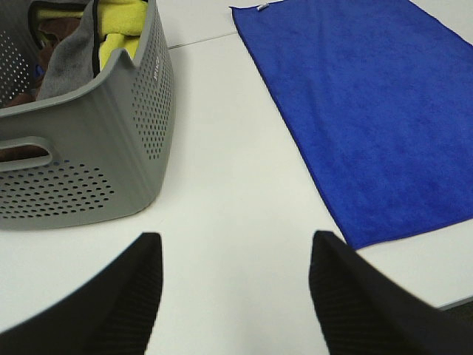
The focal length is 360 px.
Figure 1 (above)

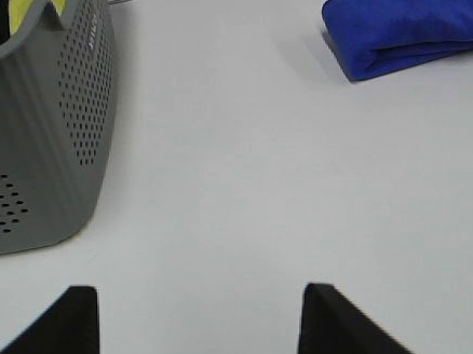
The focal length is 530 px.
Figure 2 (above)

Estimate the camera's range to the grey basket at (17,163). 35.7 centimetres
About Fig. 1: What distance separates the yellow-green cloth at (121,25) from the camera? 48.5 centimetres
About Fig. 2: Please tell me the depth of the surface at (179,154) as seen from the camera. 50.6 centimetres
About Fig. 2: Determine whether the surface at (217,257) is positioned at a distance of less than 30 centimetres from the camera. no
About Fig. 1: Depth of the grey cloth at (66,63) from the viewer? 47.8 centimetres
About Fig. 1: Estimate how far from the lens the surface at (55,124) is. 32.0 centimetres
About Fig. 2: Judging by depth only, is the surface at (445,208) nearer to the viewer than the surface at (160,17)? yes
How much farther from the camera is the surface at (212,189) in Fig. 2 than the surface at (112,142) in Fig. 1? 11.7 centimetres
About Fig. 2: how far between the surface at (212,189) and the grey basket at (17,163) 17.6 centimetres
